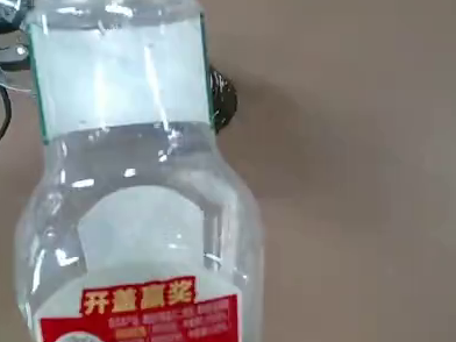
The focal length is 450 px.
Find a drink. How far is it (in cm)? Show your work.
Location: (133, 205)
Endpoints: (38, 182), (244, 182)
Size in pixels = 244 − 38 = 206 px
Physical size ≈ 5.1 cm
Distance = focal length × physical size / size in pixels = 450 × 5.1 / 206 = 11.1 cm
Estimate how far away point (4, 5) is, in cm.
31.2
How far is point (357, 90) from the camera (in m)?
0.57
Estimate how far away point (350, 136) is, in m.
0.57
